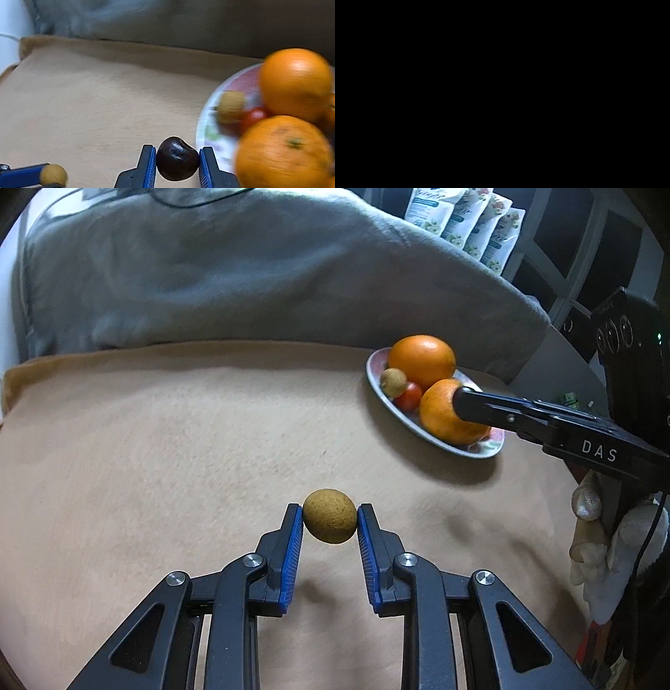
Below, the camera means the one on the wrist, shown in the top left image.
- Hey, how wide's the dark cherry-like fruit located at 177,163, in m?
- Around 0.023m, I'd say.
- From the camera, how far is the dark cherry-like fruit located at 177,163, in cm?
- Depth: 11.4cm.
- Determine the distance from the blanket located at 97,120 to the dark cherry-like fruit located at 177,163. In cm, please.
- ~17.7cm
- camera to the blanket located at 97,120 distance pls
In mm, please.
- Around 264mm.
